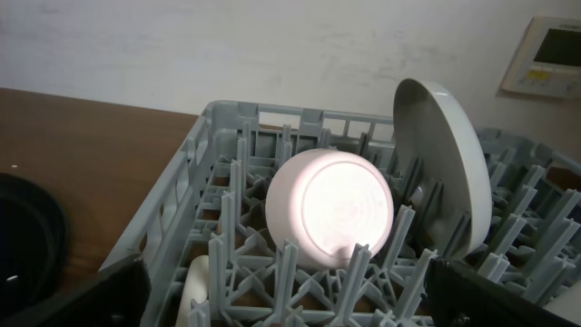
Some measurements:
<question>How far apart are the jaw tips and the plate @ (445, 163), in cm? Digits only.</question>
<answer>25.9</answer>
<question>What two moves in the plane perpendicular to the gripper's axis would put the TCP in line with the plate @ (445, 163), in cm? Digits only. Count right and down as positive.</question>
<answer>[15.8, 5.3]</answer>
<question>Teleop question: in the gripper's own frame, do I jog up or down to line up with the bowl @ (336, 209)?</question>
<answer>down</answer>
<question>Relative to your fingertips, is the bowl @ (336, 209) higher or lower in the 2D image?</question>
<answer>Higher</answer>
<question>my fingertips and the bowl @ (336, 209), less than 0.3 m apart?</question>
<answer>Yes</answer>
